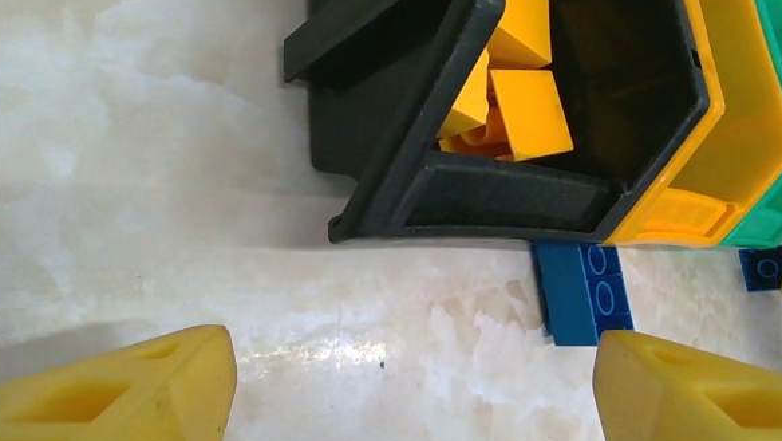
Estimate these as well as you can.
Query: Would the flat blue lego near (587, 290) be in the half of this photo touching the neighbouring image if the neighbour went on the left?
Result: no
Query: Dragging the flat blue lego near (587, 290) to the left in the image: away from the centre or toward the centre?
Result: toward the centre
